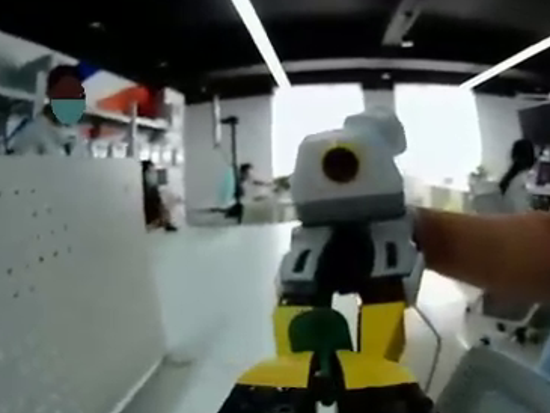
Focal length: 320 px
<question>how far past point (134, 104) is point (350, 107), depth-wise
In millimeters, please. Format: JSON</question>
<answer>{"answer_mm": 1596}</answer>
<question>how far past the hook assembly near (318, 333) is point (541, 395), depth-wise
In millimeters, please. Format: JSON</question>
<answer>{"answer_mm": 38}</answer>
<question>how far past point (109, 320) is the white table near (202, 285), depth-wise
In millimeters, please. Format: JSON</question>
<answer>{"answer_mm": 536}</answer>
<question>how far past point (131, 241) is point (436, 2), depth-wise
In millimeters, please. Format: JSON</question>
<answer>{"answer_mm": 2138}</answer>
<question>how far apart the hook assembly near (318, 333) and the white table near (202, 285)
In millimeters, please. Format: JSON</question>
<answer>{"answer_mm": 882}</answer>
